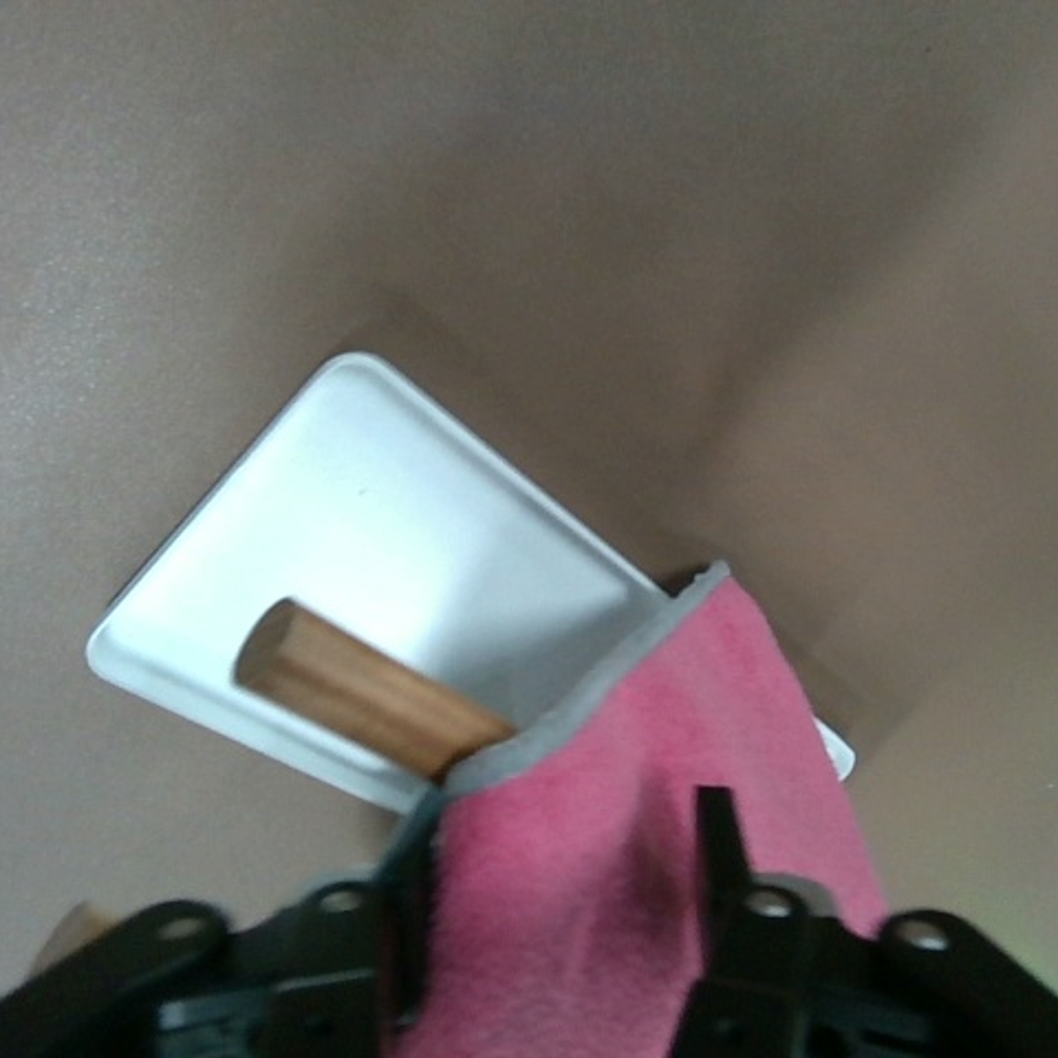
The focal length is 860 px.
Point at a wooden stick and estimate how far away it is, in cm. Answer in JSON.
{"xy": [300, 660], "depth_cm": 11.7}
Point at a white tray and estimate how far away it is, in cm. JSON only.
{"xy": [369, 508], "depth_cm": 22.0}
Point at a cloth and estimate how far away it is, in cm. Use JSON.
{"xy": [565, 937], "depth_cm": 12.1}
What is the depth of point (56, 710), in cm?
21.9
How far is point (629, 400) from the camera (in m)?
0.234
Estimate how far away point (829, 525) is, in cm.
27.8
